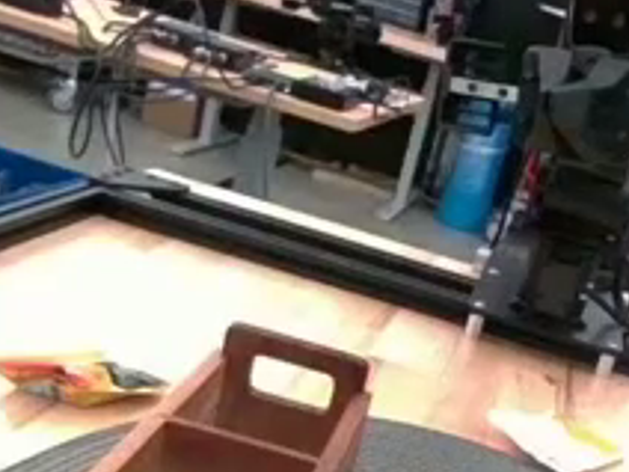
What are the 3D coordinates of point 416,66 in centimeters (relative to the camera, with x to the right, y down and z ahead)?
(48.4, -76.4, 451.0)

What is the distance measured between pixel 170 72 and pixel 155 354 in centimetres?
155.3

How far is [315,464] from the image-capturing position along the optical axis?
39.4 centimetres

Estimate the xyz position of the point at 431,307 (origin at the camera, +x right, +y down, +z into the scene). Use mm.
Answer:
(93, 56, 760)

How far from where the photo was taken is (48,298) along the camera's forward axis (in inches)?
24.83

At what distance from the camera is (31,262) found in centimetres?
68.4

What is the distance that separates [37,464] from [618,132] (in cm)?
35.9

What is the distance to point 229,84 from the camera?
2.046 m

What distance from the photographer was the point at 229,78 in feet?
6.815

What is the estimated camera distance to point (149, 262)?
734mm

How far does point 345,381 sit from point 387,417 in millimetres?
111

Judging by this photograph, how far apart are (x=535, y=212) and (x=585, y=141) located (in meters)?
0.183

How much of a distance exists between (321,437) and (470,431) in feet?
0.439

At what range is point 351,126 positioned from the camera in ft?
6.573

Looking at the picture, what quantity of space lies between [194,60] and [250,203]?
1260 millimetres

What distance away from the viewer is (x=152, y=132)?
4284mm

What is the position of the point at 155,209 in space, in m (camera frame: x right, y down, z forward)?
(-0.118, -0.018, 0.808)

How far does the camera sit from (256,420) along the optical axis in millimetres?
475
